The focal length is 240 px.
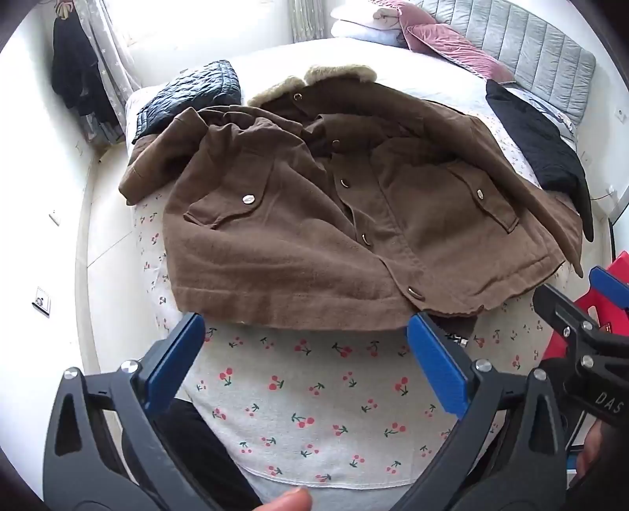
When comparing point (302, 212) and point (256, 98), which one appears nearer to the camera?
point (302, 212)

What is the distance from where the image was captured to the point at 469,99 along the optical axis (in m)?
0.585

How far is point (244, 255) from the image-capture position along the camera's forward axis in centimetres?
21.5

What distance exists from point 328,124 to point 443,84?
2.411 ft

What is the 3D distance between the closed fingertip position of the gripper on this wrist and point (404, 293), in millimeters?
86

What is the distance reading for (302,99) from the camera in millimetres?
384

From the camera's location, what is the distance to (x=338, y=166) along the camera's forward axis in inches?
13.76

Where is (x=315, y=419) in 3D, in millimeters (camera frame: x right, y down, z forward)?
(8, 149, 174)

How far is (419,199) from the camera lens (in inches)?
12.00

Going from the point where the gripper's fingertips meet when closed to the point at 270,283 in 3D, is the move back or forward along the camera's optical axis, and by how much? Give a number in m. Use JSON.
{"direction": "forward", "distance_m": 0.073}

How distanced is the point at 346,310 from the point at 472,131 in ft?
1.187

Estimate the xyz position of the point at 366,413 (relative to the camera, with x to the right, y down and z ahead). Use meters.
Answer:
(0.053, 0.145, 0.175)

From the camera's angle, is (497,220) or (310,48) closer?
(497,220)

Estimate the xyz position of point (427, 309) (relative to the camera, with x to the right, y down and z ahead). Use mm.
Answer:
(89, 44, 157)

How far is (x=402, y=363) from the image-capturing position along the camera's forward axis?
201 millimetres

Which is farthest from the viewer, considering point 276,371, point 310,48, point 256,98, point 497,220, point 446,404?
point 310,48

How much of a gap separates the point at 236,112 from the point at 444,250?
0.369 metres

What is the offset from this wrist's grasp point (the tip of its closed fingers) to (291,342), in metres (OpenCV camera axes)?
(-0.015, 0.056, 0.093)

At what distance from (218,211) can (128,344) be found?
2.568 feet

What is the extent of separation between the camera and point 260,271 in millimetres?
207

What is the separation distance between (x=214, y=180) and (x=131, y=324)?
0.767 m

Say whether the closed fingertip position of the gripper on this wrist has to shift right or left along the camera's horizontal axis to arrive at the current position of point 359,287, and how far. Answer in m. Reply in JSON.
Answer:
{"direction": "right", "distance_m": 0.042}

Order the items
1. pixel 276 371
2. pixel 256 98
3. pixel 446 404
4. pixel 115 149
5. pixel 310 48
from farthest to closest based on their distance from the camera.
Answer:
pixel 115 149
pixel 310 48
pixel 256 98
pixel 276 371
pixel 446 404

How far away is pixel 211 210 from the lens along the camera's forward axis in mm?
275

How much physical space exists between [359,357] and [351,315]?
6.8 centimetres

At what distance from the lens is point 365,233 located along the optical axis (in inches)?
10.98
